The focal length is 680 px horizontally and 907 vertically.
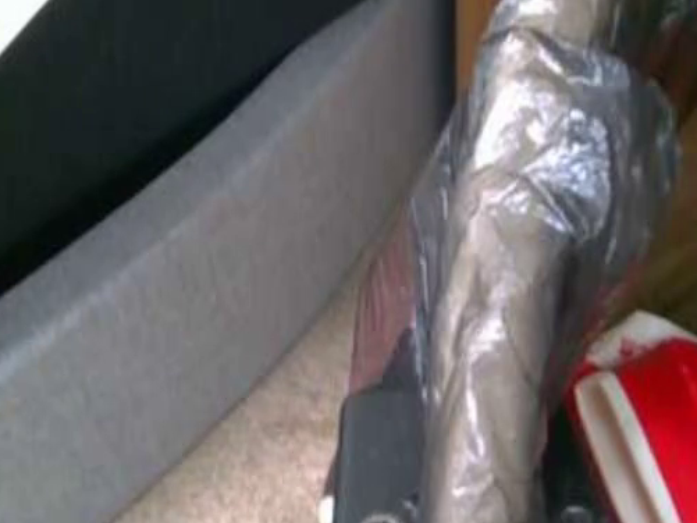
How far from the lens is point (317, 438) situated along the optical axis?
545 mm

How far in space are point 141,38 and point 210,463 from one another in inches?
10.17

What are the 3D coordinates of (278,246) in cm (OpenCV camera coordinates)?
(-5.3, -0.8, 53.8)

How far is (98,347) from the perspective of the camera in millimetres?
449

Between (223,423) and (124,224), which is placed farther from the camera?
(223,423)

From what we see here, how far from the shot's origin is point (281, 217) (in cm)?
52.9

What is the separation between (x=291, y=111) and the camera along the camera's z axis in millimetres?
507

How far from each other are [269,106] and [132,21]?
12.7 cm

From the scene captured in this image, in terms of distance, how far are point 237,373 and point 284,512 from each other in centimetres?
9.5

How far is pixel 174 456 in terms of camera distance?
1.764 ft

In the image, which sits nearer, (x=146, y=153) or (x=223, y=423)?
(x=146, y=153)

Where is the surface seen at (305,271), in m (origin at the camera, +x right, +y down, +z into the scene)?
(-0.035, 0.007, 0.574)

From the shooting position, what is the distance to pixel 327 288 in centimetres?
60.6

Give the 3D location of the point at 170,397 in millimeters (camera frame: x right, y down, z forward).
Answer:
(-131, 76, 509)

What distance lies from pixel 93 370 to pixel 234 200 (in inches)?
5.01

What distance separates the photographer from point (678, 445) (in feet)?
0.710

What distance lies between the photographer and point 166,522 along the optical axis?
518mm

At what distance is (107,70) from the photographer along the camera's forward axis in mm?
391

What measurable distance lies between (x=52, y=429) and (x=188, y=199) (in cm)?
14.4

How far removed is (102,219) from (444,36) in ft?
1.097
